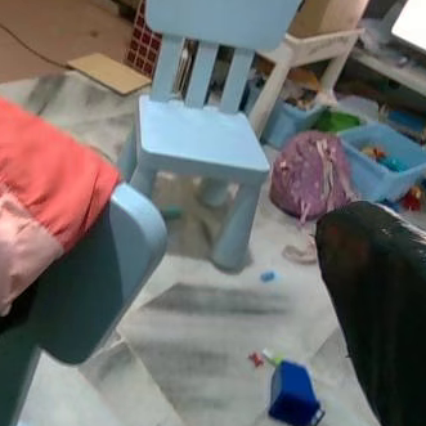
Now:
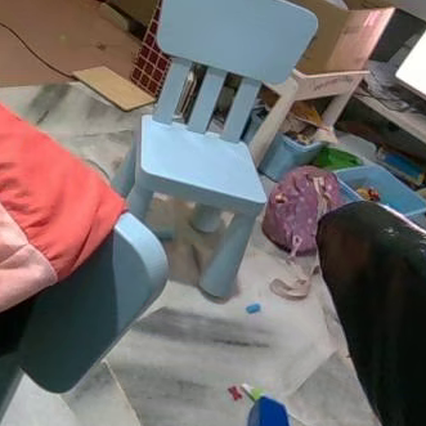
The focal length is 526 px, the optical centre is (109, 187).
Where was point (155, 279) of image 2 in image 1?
[154, 243]
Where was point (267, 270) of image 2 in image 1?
[277, 238]
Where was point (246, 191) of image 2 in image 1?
[248, 160]
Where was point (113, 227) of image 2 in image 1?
[110, 197]
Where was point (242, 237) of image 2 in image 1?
[249, 207]
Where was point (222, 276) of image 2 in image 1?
[233, 247]
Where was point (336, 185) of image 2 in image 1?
[340, 148]
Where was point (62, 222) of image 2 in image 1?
[63, 197]
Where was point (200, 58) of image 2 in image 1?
[190, 33]
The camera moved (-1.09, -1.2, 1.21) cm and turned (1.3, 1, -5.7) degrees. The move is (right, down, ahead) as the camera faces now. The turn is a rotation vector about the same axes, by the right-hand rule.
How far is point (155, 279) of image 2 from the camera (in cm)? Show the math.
Match in image 1: (154, 243)
Lens distortion: small
Corrected for the turn = (154, 243) rotated by (-1.3, -1, 5.7) degrees = (139, 259)
Shift in y = 259 - 279 = -20 px
Pixels from centre = 259 - 187 = 72 px
Depth = (focal length × move down - pixels from centre × move ahead) / shift = (526 × (-1.2) - 72 × 1.21) / (-20) = (-631.2 - 87.12) / (-20) = -718.32 / (-20) = 35.9 cm
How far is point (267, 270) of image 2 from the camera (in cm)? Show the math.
Match in image 1: (277, 238)
Lens distortion: small
Corrected for the turn = (277, 238) rotated by (-1.3, -1, 5.7) degrees = (261, 266)
Shift in x = 261 - 267 = -6 px, too small to triangulate
Depth ≈ 148.1 cm
